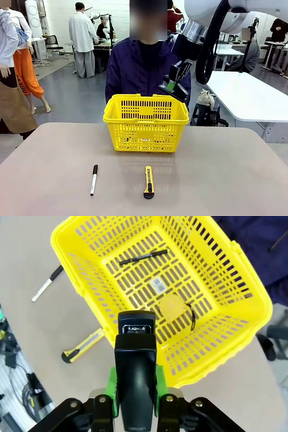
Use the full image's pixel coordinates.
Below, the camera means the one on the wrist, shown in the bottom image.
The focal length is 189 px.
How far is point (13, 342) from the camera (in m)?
0.67
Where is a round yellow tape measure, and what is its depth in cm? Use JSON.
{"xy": [171, 305], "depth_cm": 43.6}
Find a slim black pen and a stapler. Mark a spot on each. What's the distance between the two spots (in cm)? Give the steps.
Slim black pen: at (144, 256), depth: about 45.2 cm
Stapler: at (135, 362), depth: about 11.4 cm
Offset across the image: about 18.3 cm
Depth offset = 45.2 - 11.4 = 33.8 cm
Distance = sqrt(offset across the image^2 + depth offset^2) = sqrt(18.3^2 + 33.8^2) = 38.4 cm
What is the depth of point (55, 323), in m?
0.50
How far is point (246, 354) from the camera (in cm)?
43.9
